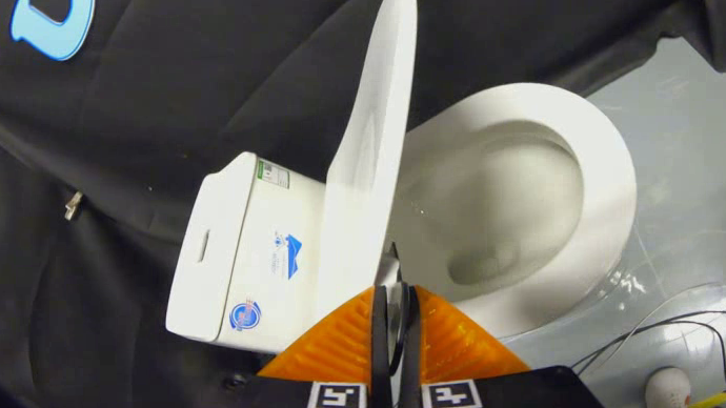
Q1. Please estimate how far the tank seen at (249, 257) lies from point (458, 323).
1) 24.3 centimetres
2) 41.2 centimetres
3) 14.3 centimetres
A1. 2

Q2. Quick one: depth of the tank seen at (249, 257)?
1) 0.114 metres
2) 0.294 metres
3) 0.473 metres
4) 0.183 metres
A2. 3

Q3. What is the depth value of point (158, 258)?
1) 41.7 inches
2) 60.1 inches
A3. 1

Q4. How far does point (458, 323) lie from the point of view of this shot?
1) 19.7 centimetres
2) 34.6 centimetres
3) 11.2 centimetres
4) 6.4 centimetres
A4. 3

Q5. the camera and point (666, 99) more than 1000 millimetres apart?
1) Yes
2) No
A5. 2

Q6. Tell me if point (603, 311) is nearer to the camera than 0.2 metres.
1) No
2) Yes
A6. 1

